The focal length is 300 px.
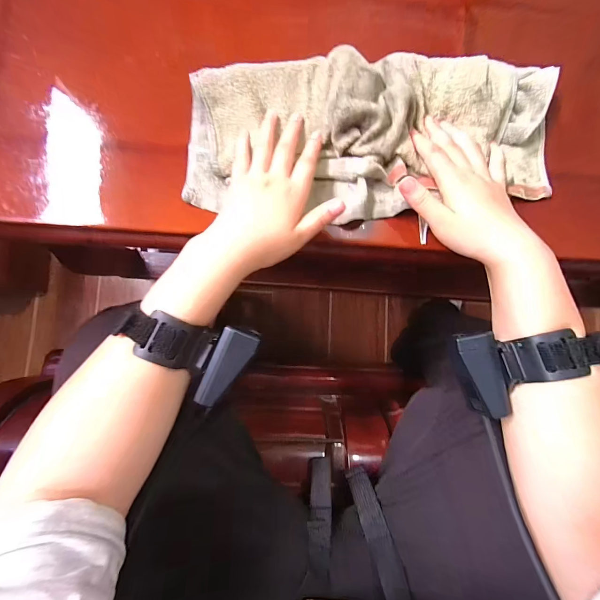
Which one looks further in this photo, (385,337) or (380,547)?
(385,337)

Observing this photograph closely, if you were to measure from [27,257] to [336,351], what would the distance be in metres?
0.724

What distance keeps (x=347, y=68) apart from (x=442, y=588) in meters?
0.477

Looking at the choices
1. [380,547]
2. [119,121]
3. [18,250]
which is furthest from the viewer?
[18,250]

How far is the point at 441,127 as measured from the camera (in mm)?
297

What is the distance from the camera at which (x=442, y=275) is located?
0.662 m

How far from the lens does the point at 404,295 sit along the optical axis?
28.76 inches

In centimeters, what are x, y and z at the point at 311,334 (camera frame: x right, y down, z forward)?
(3.1, 8.8, 75.8)

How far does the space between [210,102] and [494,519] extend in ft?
1.526

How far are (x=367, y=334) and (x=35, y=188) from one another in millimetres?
666

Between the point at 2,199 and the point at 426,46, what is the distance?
46.7cm

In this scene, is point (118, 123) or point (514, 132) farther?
point (118, 123)

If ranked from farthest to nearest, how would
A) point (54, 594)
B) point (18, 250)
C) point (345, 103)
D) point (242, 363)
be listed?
1. point (18, 250)
2. point (345, 103)
3. point (242, 363)
4. point (54, 594)

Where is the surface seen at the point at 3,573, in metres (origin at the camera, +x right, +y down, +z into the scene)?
(-0.150, 0.138, 0.150)

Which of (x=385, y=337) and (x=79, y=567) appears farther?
(x=385, y=337)

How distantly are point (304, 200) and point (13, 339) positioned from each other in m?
0.830

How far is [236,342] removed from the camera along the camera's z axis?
0.231 meters

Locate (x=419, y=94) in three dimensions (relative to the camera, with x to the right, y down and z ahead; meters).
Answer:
(0.116, -0.200, 0.290)

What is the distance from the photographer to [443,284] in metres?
0.666

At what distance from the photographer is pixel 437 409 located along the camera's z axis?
1.228ft

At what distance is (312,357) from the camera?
757 millimetres

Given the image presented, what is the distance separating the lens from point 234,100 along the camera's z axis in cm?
28.3

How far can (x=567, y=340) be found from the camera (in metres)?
0.221
